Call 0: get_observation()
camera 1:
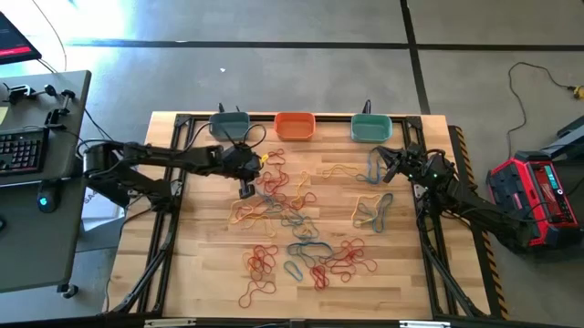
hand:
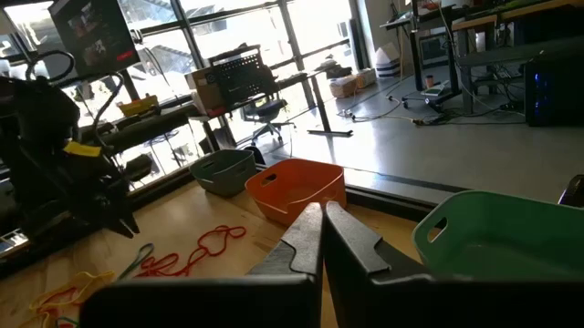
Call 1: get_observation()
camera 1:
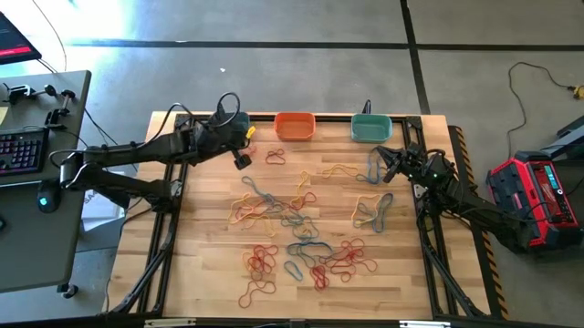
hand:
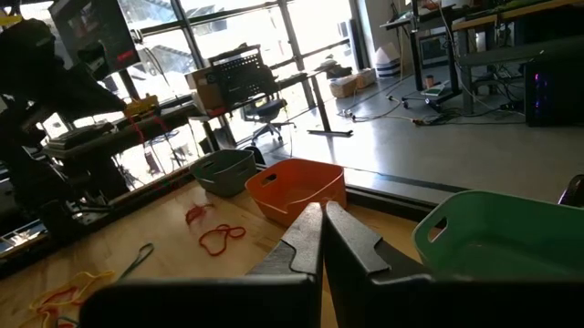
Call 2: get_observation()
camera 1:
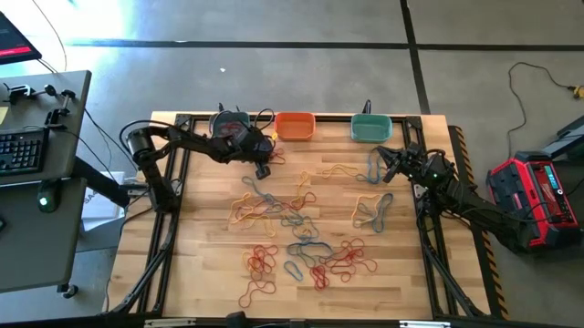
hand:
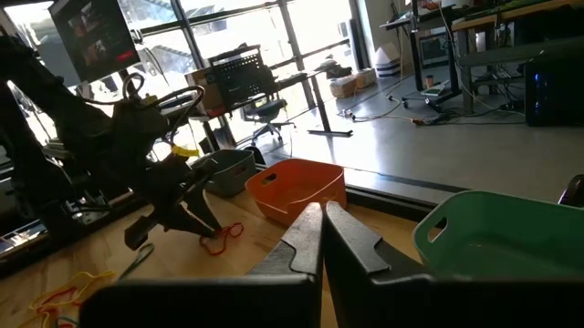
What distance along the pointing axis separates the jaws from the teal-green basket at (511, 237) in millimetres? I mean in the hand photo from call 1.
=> 135 millimetres.
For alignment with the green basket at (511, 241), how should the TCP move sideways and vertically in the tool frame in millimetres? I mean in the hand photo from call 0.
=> 188 millimetres to the right, 107 millimetres down.
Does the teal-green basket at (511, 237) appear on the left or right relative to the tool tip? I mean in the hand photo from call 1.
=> Right.
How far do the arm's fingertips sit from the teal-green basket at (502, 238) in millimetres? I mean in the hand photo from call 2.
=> 255 millimetres.
